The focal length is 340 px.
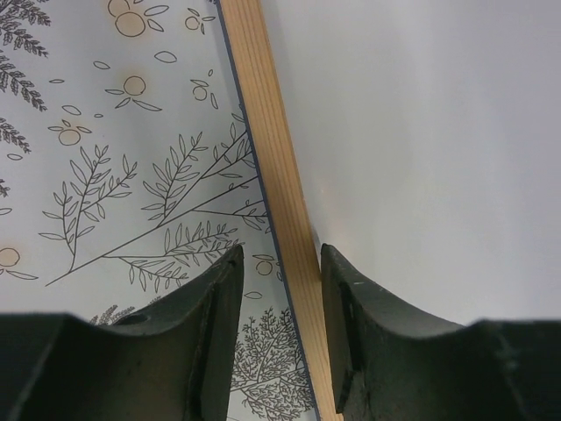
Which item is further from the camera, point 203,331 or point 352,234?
point 352,234

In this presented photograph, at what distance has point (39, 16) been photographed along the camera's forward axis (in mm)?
132

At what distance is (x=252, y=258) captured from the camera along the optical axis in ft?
0.525

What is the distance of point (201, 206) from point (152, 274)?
0.037 m

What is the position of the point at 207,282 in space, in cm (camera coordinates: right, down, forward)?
(-2.3, 2.1, 10.2)

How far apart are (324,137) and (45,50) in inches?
4.70

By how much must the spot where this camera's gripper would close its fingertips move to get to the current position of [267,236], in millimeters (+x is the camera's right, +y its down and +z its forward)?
(-6, -8, 11)

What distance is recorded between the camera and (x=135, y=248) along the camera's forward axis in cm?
15.0

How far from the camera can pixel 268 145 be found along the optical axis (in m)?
0.139

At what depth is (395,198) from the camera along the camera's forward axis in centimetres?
17.0

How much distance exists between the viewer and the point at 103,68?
0.455 feet

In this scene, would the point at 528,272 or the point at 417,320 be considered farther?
the point at 528,272

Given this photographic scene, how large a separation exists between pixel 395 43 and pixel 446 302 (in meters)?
0.134

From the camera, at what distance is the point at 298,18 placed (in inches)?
5.93

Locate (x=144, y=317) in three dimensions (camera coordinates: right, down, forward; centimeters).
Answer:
(-3.1, 2.3, 7.6)

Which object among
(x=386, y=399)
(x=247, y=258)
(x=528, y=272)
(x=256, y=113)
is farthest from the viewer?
(x=528, y=272)

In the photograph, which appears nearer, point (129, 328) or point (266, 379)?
point (129, 328)

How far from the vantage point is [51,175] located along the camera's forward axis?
0.459 feet

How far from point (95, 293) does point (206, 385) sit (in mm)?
97

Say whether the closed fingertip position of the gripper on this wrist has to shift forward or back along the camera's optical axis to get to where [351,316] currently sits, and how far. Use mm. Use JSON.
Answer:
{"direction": "back", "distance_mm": 65}

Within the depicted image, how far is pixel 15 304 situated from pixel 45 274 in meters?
0.018

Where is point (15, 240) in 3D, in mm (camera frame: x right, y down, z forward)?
(-112, 12, 140)

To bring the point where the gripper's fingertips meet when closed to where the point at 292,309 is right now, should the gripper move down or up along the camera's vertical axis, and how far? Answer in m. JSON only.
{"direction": "down", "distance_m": 0.025}

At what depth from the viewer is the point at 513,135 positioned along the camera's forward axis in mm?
178

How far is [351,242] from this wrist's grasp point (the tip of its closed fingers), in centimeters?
4.0

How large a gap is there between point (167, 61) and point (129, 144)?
3.8cm

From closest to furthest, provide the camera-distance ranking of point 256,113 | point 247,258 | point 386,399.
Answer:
point 386,399 → point 256,113 → point 247,258
